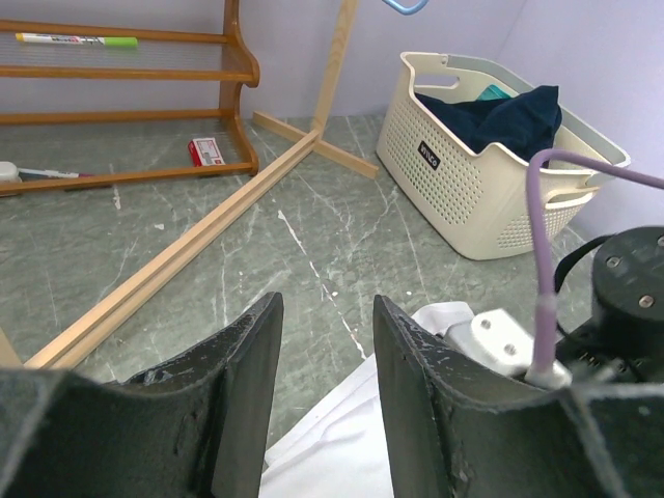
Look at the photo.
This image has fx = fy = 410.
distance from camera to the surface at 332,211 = 67.4 cm
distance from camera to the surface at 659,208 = 74.9 cm
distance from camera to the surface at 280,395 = 43.7 cm
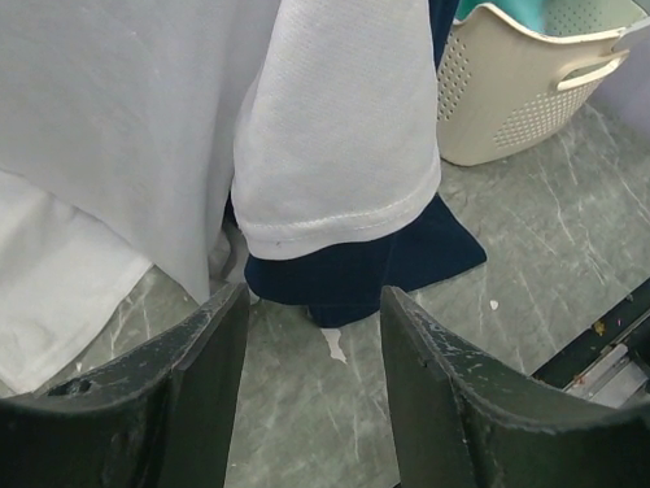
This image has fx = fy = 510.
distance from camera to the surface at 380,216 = 21.1 cm
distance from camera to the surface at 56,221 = 43.8 cm
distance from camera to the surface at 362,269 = 25.0 cm
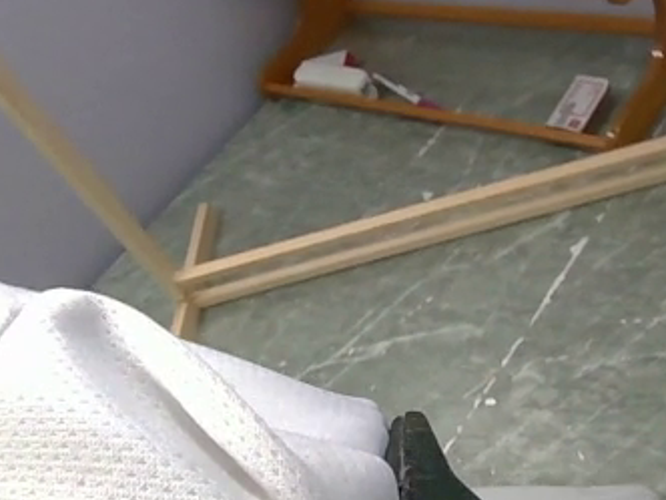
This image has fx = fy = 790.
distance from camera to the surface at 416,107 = 86.5 cm
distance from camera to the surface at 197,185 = 97.4 cm
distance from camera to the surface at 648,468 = 50.3 cm
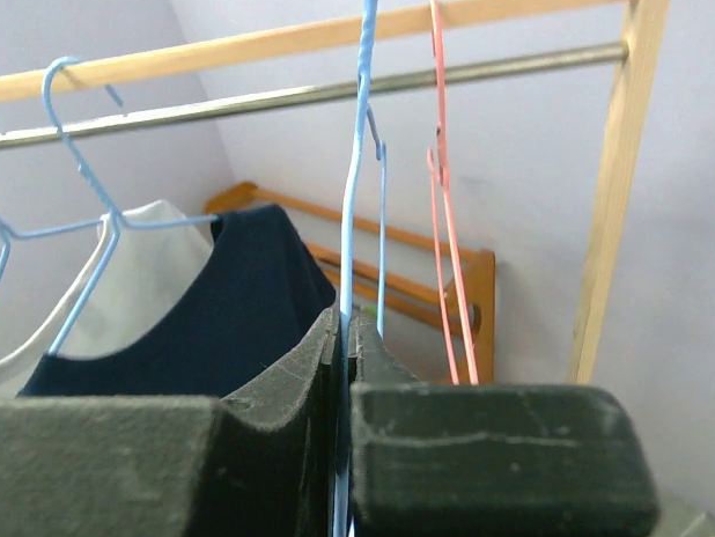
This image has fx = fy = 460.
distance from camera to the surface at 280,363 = 9.9 cm
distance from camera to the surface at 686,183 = 37.9 cm
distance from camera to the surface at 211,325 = 37.9 cm
